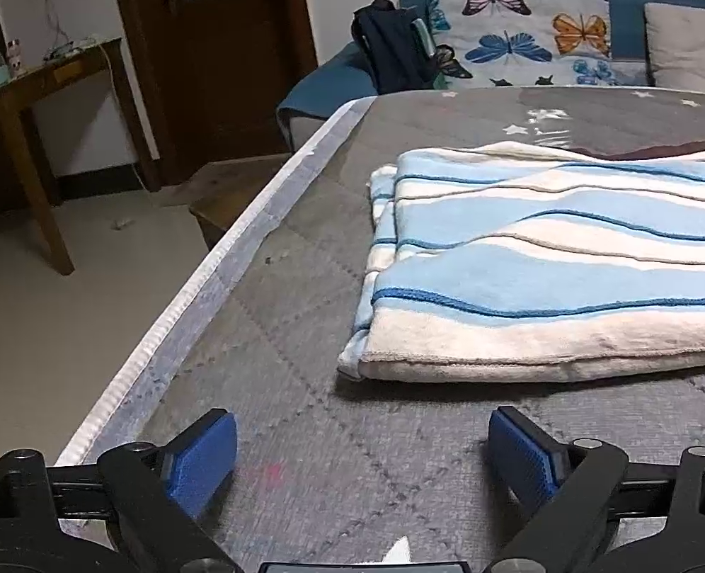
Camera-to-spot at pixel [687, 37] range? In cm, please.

about 135.5 cm

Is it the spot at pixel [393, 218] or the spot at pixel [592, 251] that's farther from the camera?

the spot at pixel [393, 218]

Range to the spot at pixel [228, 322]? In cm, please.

about 23.1 cm

